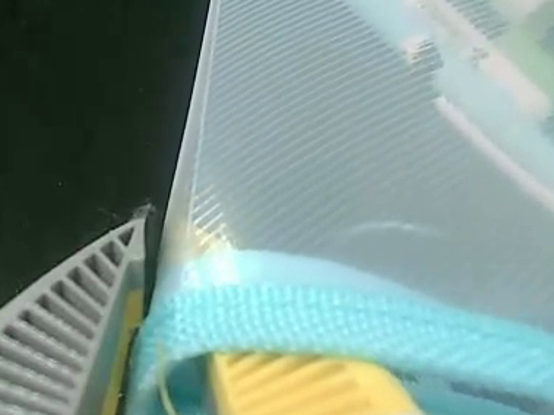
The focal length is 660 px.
* **straight-line distance the teal binding seen at (x=355, y=313) to the spot at (x=198, y=351):** 2.4cm
* **range to the teal binding seen at (x=355, y=313):** 10.3cm
* **range to the spot at (x=100, y=291):** 10.8cm
* **the spot at (x=67, y=98) z-depth:** 23.8cm
* **spatial distance the spot at (x=100, y=291) to the spot at (x=344, y=320):** 3.9cm
* **camera distance difference the spot at (x=307, y=27) vs the spot at (x=198, y=351):** 9.2cm
* **distance camera to the spot at (x=266, y=9):** 19.5cm
